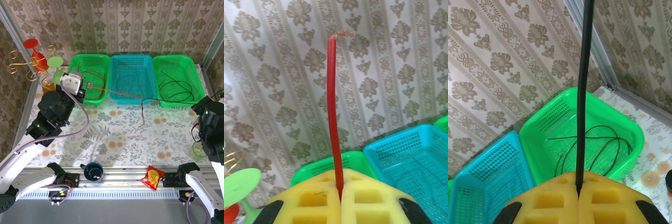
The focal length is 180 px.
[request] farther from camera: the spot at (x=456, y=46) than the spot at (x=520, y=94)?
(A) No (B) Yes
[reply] A
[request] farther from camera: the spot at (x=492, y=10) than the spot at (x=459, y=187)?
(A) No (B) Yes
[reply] A
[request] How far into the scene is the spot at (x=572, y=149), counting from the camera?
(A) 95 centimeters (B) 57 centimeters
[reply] B
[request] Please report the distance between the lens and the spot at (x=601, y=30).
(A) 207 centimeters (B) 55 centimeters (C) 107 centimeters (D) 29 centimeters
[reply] B
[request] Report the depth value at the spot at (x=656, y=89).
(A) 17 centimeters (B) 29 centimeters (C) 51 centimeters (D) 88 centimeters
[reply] C
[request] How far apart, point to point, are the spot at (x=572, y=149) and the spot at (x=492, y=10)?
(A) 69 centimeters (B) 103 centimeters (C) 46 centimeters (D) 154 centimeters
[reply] C
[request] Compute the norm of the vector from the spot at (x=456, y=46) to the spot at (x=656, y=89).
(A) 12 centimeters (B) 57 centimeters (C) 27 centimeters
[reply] B
